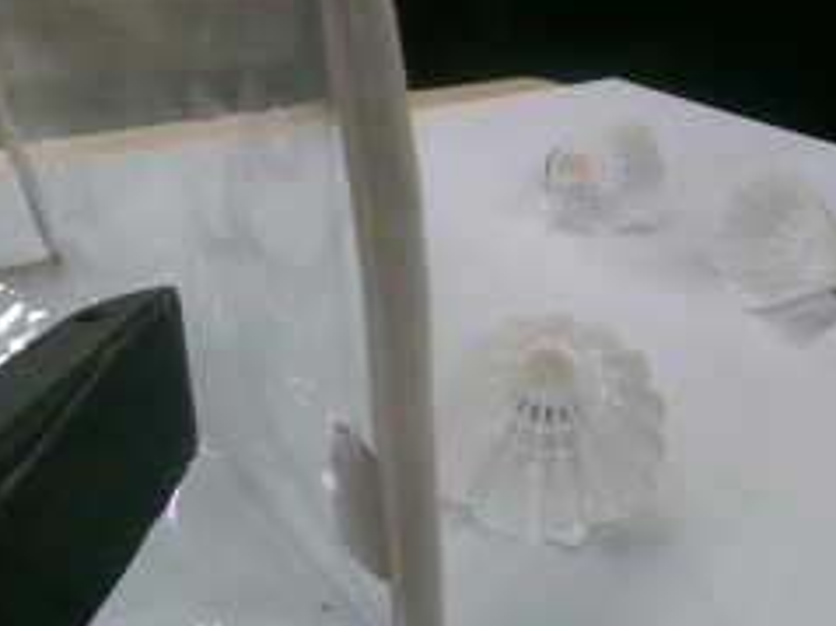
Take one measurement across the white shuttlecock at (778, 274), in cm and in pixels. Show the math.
Actual size ≈ 5.4 cm
Edge pixels: (749, 308), (831, 217)
Size in the image = √((831 - 749)² + (308 - 217)²) = 122 px
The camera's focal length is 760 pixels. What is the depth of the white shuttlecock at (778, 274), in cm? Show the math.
Depth = focal length · actual size / size in the image = 760 · 5.4 / 122 = 33.6 cm
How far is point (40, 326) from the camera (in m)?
0.272
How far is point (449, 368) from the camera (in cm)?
27.9
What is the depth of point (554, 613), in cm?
18.7
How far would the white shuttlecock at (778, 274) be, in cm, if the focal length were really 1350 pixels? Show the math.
Depth = focal length · actual size / size in the image = 1350 · 5.4 / 122 = 59.8 cm
